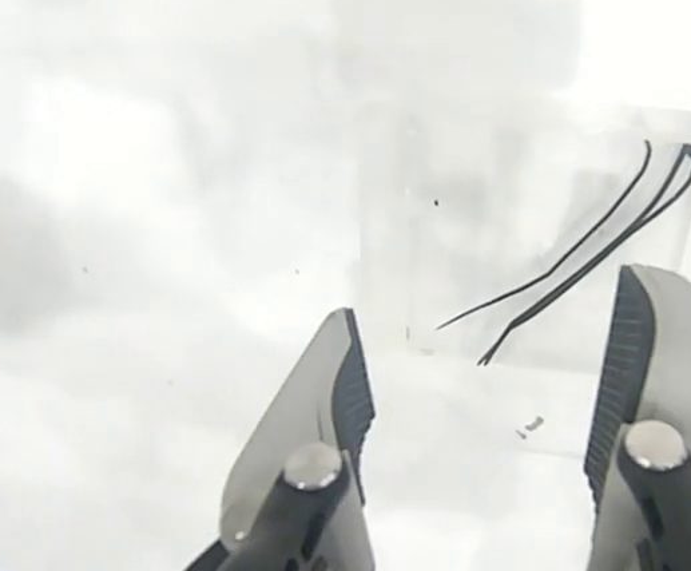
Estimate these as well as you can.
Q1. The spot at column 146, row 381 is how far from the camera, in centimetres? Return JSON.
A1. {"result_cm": 25.0}

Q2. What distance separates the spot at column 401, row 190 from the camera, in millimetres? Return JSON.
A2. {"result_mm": 186}

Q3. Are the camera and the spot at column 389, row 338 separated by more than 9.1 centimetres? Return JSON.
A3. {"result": true}

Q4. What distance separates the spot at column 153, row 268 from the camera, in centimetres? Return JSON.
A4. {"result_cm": 22.7}

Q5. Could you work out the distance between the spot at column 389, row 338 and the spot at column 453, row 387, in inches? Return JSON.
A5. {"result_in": 1.1}

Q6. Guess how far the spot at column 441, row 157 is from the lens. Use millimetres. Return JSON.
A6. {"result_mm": 178}

